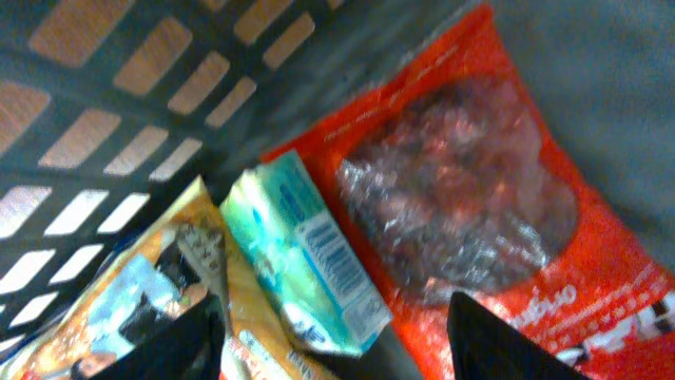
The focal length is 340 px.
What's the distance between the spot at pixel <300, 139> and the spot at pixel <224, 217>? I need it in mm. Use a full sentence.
Measured point to point, the spot at pixel <300, 139> and the spot at pixel <224, 217> are 51 millimetres apart.
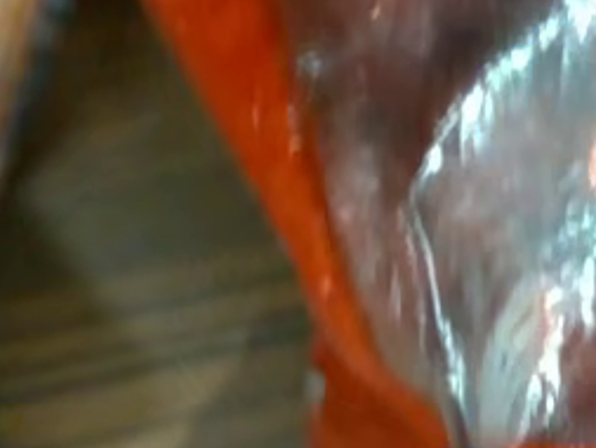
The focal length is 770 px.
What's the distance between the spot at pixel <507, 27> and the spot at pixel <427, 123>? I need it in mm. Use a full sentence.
Measured point to point, the spot at pixel <507, 27> and the spot at pixel <427, 123> are 17 millimetres apart.
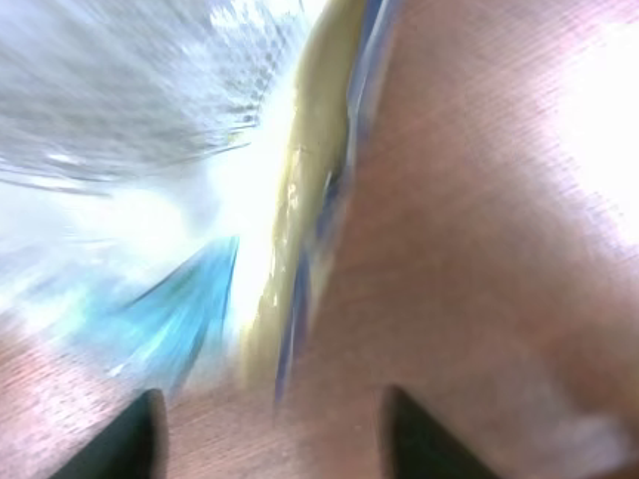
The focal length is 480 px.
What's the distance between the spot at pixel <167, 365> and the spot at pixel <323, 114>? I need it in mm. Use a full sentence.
Measured point to point, the spot at pixel <167, 365> and the spot at pixel <323, 114> are 119 millimetres apart.
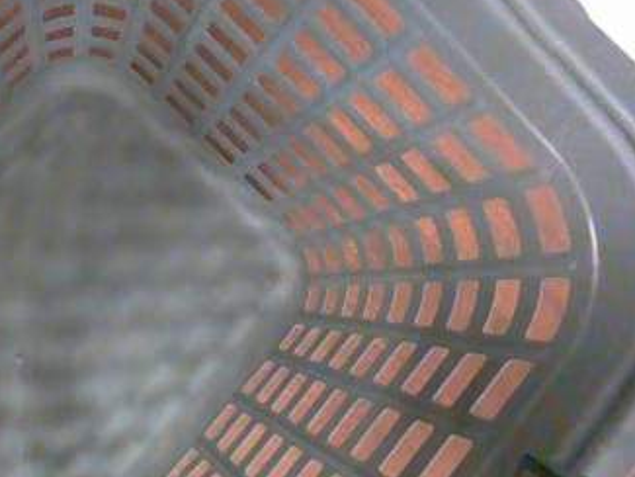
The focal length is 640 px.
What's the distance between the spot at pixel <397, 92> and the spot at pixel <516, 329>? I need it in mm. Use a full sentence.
Measured point to point, the spot at pixel <397, 92> and the spot at pixel <516, 329> are 103 millimetres apart.
